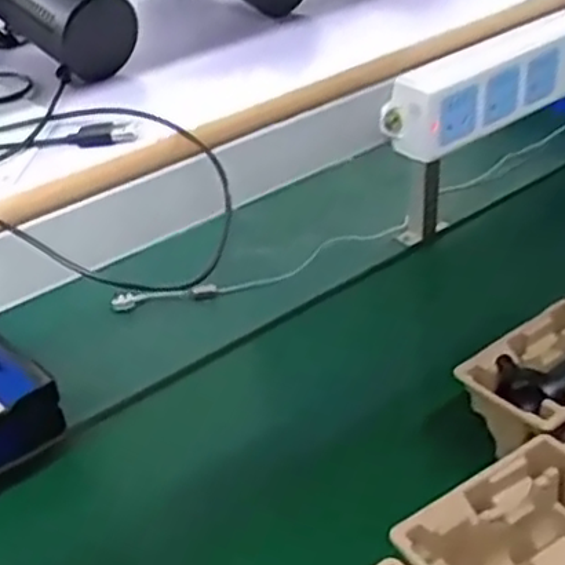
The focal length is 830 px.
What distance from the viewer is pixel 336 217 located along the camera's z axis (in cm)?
137.0

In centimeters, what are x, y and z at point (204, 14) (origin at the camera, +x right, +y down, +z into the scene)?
(-5.9, -20.3, 63.7)

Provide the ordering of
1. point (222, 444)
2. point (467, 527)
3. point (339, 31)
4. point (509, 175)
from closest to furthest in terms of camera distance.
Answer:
point (339, 31), point (467, 527), point (222, 444), point (509, 175)

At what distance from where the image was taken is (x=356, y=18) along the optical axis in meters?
0.592

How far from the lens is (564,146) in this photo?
146.9cm

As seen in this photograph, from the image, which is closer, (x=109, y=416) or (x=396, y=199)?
(x=109, y=416)

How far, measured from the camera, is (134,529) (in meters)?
1.202

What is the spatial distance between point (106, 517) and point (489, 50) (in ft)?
2.933

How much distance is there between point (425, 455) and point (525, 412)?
28.5cm

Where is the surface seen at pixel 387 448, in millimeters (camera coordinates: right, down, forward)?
(152, 239, 1180)

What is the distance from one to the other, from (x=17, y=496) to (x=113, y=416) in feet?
0.557

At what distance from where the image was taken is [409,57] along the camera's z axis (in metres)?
0.529

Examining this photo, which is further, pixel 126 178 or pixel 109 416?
pixel 109 416

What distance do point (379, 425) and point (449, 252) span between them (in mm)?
410

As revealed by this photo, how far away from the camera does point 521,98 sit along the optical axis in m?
0.547

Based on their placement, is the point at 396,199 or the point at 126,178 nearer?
the point at 126,178

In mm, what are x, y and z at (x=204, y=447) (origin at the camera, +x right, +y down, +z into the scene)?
(-120, 254, 1266)

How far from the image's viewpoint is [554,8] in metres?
0.583

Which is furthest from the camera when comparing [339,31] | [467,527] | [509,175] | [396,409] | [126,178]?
[509,175]

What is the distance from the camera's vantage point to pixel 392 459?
118.8cm

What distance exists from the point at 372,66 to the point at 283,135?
0.074 m

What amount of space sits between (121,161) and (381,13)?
0.878ft

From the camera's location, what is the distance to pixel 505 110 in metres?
0.541
